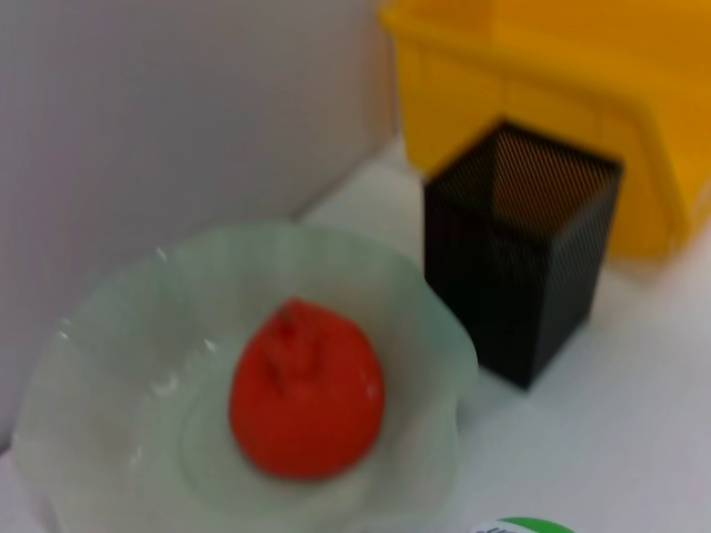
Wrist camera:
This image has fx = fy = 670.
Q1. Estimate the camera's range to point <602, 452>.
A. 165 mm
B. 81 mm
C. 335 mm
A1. C.

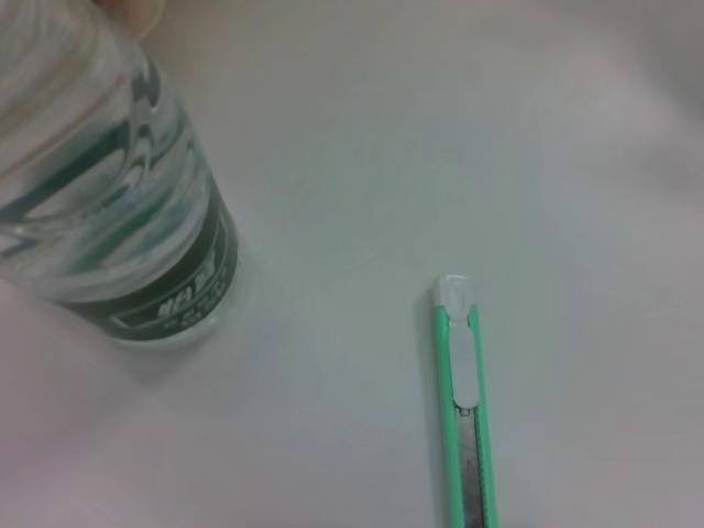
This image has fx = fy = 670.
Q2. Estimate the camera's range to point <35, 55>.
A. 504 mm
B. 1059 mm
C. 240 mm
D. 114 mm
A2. D.

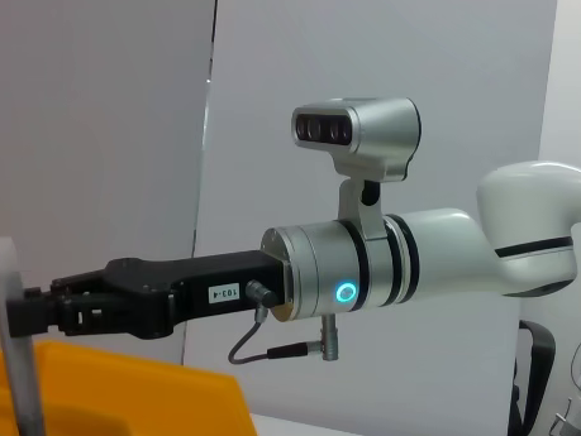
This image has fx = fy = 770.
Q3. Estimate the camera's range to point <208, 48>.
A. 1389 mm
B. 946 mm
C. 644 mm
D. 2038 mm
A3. B.

